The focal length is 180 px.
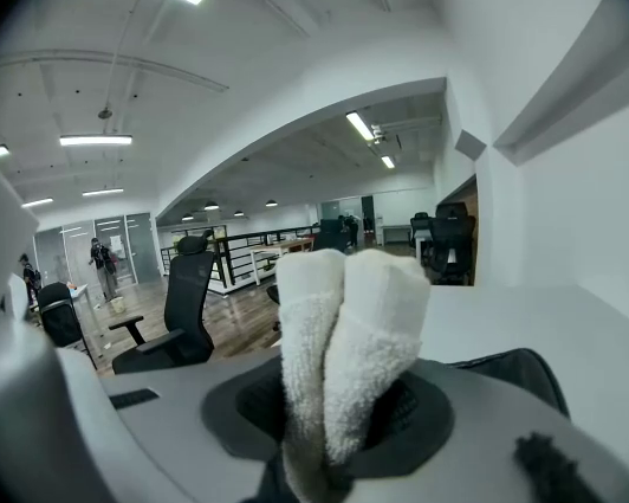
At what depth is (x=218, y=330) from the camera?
1.91m

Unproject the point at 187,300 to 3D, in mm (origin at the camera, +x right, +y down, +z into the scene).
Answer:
(-808, 297, 995)

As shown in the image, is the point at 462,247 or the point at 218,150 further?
the point at 218,150

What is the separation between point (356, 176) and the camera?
5.14 metres

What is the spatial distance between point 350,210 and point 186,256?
467.8 centimetres

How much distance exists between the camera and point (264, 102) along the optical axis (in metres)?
1.85

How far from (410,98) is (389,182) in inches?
109.40

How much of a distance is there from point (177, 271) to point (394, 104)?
4037mm

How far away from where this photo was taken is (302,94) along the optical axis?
1.56 m

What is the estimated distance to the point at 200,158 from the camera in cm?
285.5

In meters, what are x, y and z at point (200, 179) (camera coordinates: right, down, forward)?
(-2.140, -1.343, 2.967)

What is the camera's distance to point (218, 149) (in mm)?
2489

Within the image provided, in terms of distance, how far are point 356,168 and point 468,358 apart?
224.73 inches

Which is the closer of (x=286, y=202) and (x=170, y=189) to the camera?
(x=170, y=189)

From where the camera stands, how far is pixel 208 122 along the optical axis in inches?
101.47

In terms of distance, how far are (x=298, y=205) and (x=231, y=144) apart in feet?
10.59

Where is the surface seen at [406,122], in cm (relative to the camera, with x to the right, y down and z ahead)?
(159.6, -235.9, 258.4)

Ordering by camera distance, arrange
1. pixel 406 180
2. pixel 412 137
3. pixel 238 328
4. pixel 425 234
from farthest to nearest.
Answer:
pixel 406 180
pixel 412 137
pixel 425 234
pixel 238 328

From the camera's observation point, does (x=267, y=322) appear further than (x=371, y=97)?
Yes

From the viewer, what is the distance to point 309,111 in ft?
5.07

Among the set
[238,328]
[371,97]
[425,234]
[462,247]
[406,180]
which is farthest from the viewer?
[406,180]

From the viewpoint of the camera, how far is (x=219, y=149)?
8.118ft

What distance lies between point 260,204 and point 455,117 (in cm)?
570.3
